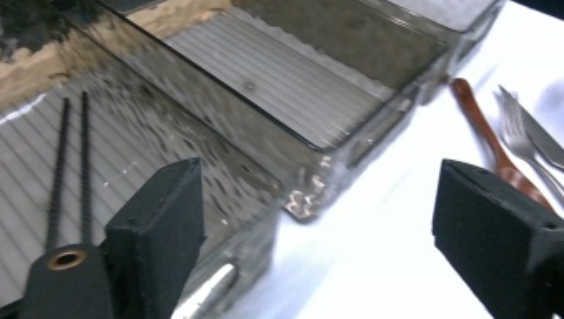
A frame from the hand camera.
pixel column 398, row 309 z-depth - 21 centimeters.
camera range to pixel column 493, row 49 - 40 centimeters.
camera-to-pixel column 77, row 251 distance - 7 centimeters.
